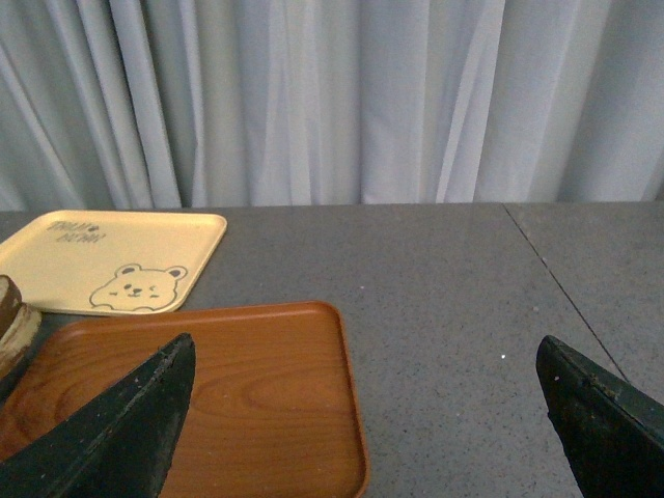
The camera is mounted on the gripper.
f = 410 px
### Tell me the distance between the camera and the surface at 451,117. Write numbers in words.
Five hundred eighty-six millimetres.

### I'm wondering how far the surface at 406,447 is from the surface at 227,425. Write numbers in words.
One hundred forty-nine millimetres.

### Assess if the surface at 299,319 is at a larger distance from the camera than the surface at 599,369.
Yes.

